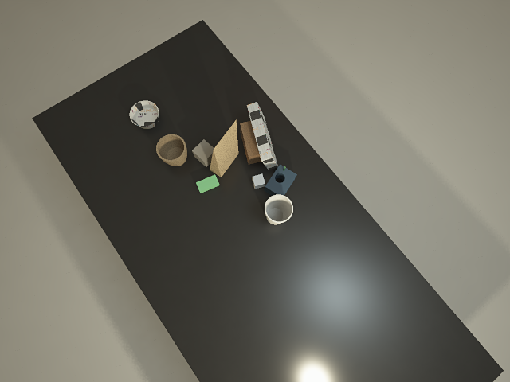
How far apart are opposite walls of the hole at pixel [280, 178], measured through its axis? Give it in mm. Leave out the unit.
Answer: 28
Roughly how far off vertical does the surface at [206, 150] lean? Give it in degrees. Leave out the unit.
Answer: 89
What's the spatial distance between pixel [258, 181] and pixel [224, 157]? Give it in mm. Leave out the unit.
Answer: 126
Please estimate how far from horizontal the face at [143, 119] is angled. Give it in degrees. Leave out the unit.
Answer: 0
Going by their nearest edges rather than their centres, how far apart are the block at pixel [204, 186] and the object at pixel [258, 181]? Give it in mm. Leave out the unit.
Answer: 95
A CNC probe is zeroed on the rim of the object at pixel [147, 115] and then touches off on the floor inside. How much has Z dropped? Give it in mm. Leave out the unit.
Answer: 29
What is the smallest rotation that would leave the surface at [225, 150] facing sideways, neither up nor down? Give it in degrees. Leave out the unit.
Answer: 0
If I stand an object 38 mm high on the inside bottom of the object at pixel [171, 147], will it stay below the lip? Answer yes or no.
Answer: Yes
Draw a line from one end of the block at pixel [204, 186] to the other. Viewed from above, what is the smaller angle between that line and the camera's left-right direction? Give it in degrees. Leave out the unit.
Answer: 24
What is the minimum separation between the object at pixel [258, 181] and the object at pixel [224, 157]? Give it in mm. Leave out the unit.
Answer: 78
